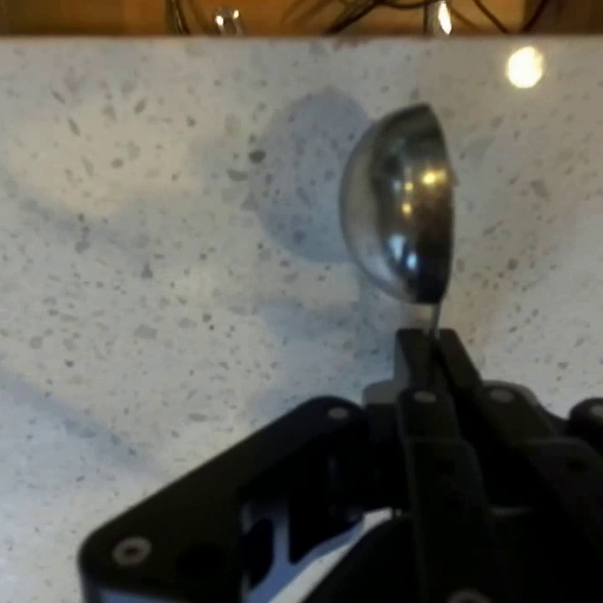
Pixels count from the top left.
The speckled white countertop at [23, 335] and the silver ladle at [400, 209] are 9.6 cm apart.
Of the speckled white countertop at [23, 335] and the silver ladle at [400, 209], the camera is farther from the speckled white countertop.
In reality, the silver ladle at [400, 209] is 2.6 cm wide.
